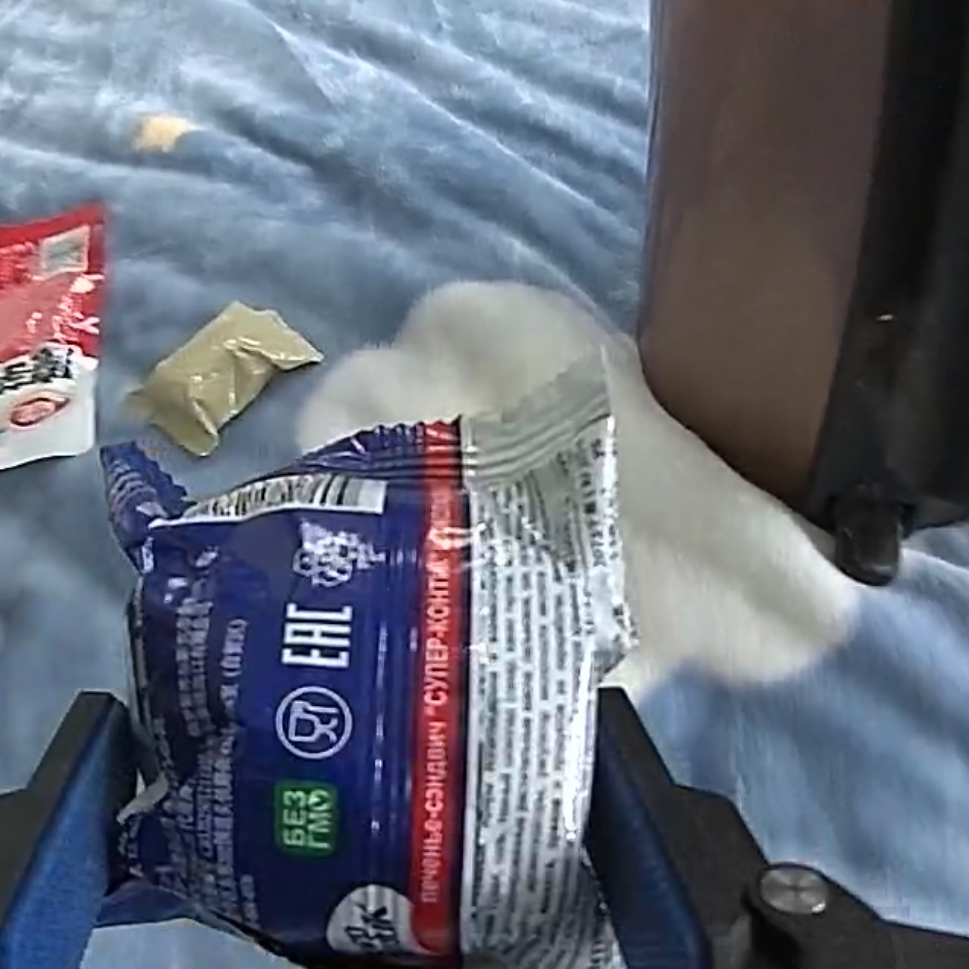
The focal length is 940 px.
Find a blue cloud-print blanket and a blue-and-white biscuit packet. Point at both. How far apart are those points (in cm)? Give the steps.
Blue cloud-print blanket: pixel (225, 58), depth ~ 45.0 cm
Blue-and-white biscuit packet: pixel (377, 665), depth ~ 9.5 cm
Difference in the image plane ~ 24.1 cm
Depth difference = 45.0 - 9.5 = 35.5 cm
Total distance = sqrt(difference in the image plane**2 + depth difference**2) = sqrt(24.1**2 + 35.5**2) = 42.9 cm
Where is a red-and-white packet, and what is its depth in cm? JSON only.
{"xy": [28, 347], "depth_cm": 33.6}
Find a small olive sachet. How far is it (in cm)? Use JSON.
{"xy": [225, 377], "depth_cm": 29.1}
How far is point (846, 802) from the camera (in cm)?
18.6
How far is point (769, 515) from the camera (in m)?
0.232
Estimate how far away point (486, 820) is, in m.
0.090
